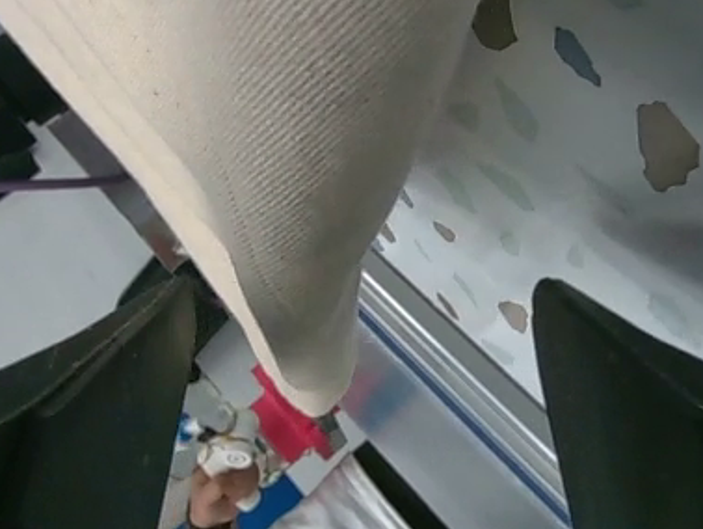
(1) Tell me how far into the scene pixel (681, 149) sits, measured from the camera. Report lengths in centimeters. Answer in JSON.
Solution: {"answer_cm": 11.6}
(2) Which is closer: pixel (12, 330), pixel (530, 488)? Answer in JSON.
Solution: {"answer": "pixel (530, 488)"}
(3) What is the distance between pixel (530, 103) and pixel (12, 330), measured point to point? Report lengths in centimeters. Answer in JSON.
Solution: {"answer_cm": 285.3}
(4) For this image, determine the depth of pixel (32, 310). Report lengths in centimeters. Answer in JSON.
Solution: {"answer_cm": 270.7}
